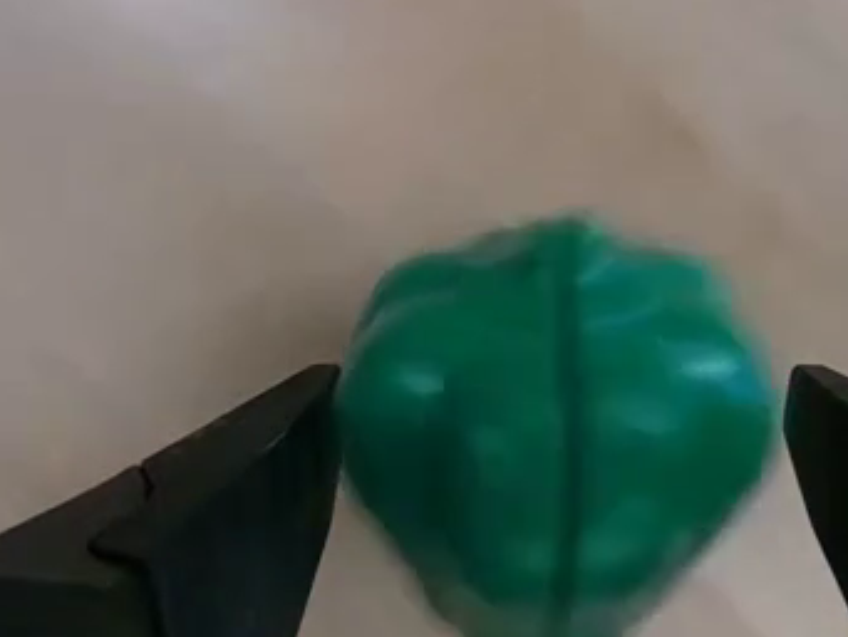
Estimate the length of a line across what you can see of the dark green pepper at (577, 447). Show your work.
Real span ≈ 4.7 cm
Opposite edges: (444, 251), (671, 585)
Span in pixels = √((671 − 444)² + (585 − 251)²) = 404 px
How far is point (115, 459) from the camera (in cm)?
12.7
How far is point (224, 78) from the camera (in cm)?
11.5
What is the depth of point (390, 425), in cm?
8.8
